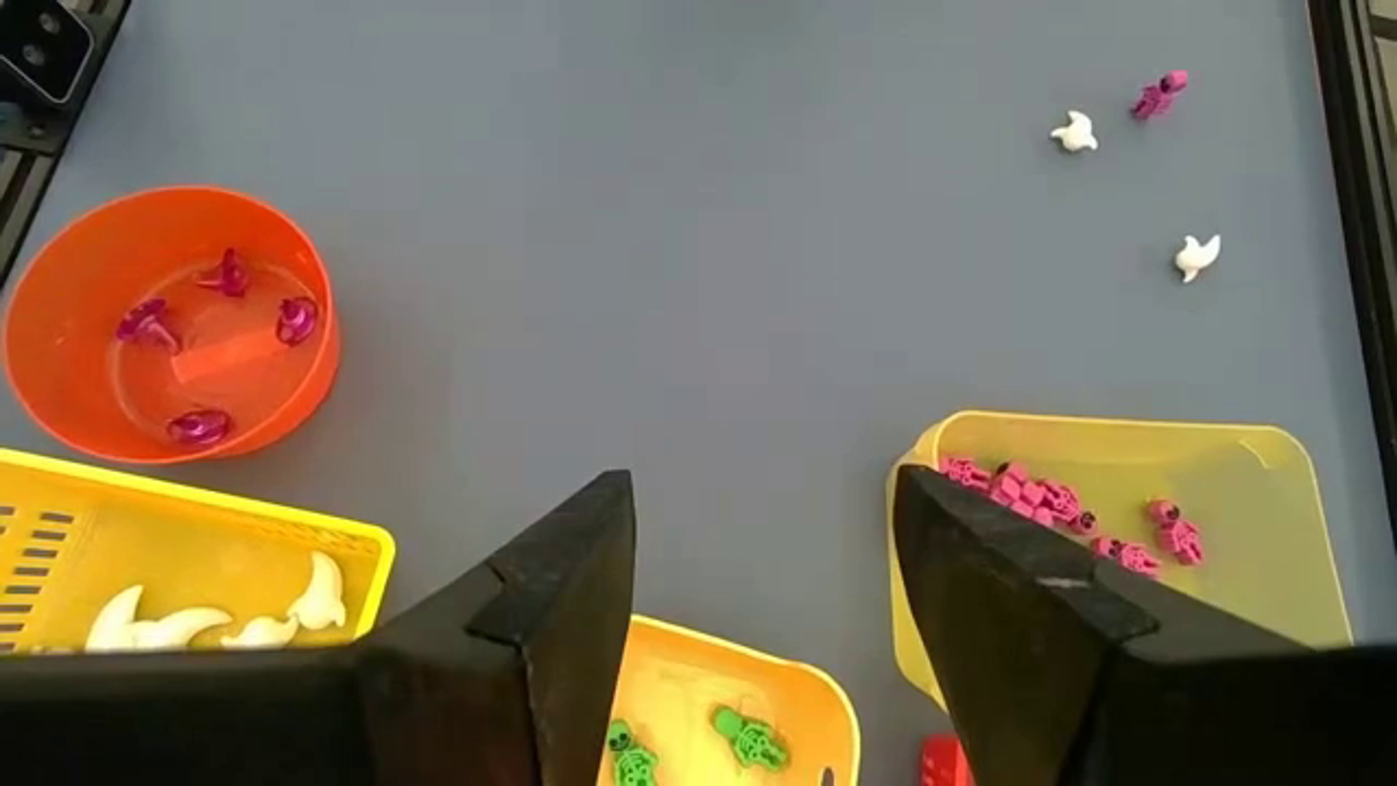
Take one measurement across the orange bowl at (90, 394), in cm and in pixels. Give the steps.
Actual size ≈ 11.5 cm
Edges: (171, 188), (171, 461)
Size in pixels = 461 - 188 = 273 px
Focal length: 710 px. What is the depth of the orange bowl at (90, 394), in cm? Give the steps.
Depth = focal length * actual size / size in pixels = 710 * 11.5 / 273 = 29.9 cm
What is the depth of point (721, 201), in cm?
38.3
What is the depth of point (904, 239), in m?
0.394
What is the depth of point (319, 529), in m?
0.265
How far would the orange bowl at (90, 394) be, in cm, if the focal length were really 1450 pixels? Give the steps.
Depth = focal length * actual size / size in pixels = 1450 * 11.5 / 273 = 61.1 cm
